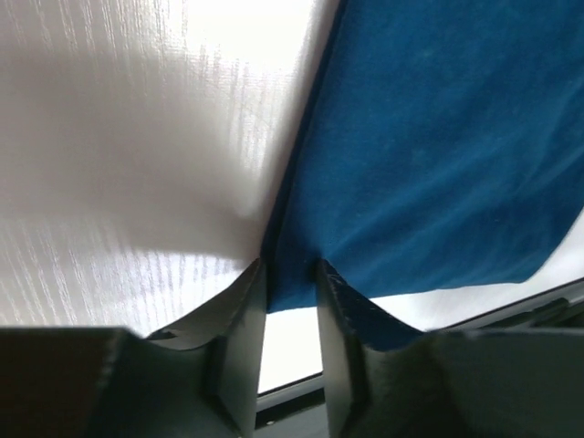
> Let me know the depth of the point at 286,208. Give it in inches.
Around 6 in.
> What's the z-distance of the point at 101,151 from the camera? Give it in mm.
Around 102 mm.
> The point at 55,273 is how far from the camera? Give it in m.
Around 0.12 m.
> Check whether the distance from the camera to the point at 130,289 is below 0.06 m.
No.
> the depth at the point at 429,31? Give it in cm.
Around 12 cm.
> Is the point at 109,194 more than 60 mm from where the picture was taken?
Yes.
